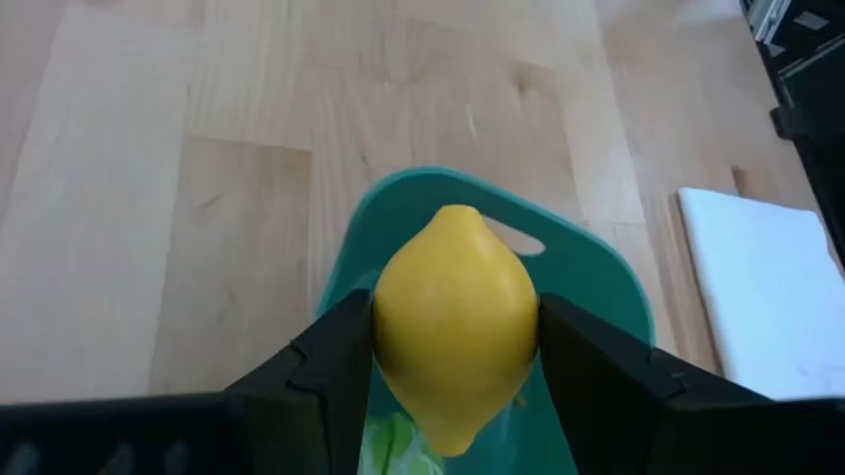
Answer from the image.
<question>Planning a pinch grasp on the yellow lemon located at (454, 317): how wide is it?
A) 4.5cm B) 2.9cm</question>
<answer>A</answer>
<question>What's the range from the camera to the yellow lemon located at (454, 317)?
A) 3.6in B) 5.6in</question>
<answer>A</answer>
